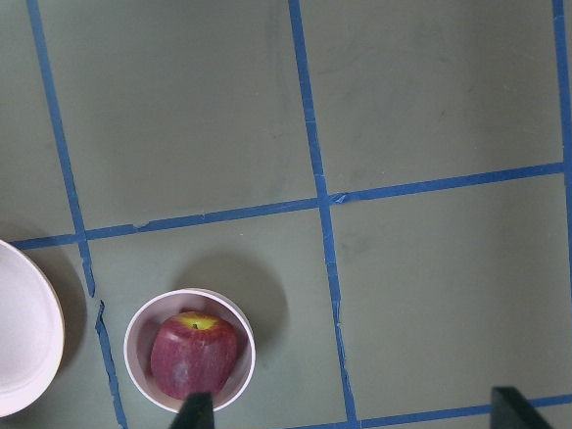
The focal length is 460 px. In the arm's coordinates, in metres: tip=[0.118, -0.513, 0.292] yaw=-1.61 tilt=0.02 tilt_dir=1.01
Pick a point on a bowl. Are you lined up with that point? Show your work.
Bowl: pixel (31, 315)
Going straight down, the gripper lands at: (336, 267)
Offset right in the image ~ -0.312 m
Offset up in the image ~ -0.044 m
Image right, in the arm's axes = (cos(yaw), sin(yaw)) = (cos(-1.61), sin(-1.61)) = (-0.039, -0.999)
Image up, in the arm's axes = (-sin(yaw), cos(yaw)) = (0.999, -0.039)
Move = offset right * image right + offset up * image up = -0.312 * (-0.039, -0.999) + (-0.044) * (0.999, -0.039) = (-0.032, 0.313) m
Goal = tip + move = (0.118, -0.513) + (-0.032, 0.313) = (0.086, -0.200) m
Length of the move = sqrt((-0.032)**2 + 0.313**2) = 0.315 m
Lined up (within 0.02 m)? 0.315 >= 0.02, so no
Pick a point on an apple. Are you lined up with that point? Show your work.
Apple: pixel (194, 348)
Going straight down, the gripper lands at: (336, 267)
Offset right in the image ~ -0.128 m
Offset up in the image ~ -0.061 m
Image right, in the arm's axes = (cos(yaw), sin(yaw)) = (cos(-1.61), sin(-1.61)) = (-0.039, -0.999)
Image up, in the arm's axes = (-sin(yaw), cos(yaw)) = (0.999, -0.039)
Move = offset right * image right + offset up * image up = -0.128 * (-0.039, -0.999) + (-0.061) * (0.999, -0.039) = (-0.056, 0.130) m
Goal = tip + move = (0.118, -0.513) + (-0.056, 0.130) = (0.062, -0.383) m
Length of the move = sqrt((-0.056)**2 + 0.130**2) = 0.142 m
Lined up (within 0.02 m)? 0.142 >= 0.02, so no
